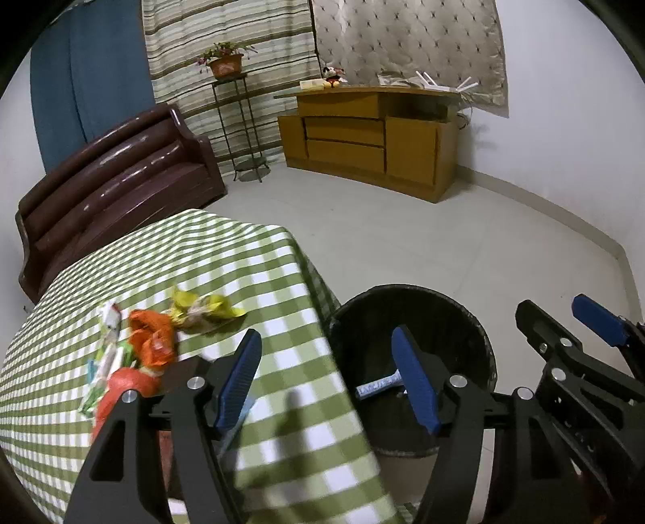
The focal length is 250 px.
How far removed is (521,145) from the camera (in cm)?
93.8

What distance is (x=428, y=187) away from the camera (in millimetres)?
1150

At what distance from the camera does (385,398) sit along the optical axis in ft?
0.906

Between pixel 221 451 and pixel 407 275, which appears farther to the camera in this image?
pixel 407 275

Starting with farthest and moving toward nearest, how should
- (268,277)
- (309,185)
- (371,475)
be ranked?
(309,185) → (268,277) → (371,475)

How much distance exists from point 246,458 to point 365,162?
1.445 meters

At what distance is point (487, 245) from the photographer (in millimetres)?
930

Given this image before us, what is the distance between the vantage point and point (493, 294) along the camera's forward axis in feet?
2.466

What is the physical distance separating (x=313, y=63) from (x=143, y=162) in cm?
152.1

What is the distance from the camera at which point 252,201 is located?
1460 mm

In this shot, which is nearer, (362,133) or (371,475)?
(371,475)

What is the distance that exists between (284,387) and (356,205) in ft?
4.001

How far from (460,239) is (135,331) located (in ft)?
3.715

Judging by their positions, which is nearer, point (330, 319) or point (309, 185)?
point (330, 319)

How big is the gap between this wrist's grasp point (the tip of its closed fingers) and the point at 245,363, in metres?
0.051

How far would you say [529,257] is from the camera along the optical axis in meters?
0.846

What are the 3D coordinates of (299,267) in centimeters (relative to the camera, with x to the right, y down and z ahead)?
(-2.0, -0.4, 19.0)

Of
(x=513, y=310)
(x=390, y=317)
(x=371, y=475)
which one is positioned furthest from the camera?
(x=513, y=310)

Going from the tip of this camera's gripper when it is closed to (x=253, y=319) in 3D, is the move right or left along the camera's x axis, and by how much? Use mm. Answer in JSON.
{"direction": "left", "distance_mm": 47}

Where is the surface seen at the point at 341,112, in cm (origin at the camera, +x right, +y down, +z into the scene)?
(8.3, -87.5, 115.9)

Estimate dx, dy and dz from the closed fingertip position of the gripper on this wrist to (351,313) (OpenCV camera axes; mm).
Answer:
(29, 12, 145)

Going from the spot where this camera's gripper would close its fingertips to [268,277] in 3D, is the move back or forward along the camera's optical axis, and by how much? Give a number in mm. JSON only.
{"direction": "forward", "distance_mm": 51}

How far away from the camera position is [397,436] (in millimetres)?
220

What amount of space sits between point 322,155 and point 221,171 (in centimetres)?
84.6

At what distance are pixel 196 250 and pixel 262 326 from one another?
14.3cm

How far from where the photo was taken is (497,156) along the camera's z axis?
3.617 feet

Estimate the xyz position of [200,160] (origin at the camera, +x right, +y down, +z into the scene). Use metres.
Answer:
(-0.855, -0.757, 1.407)
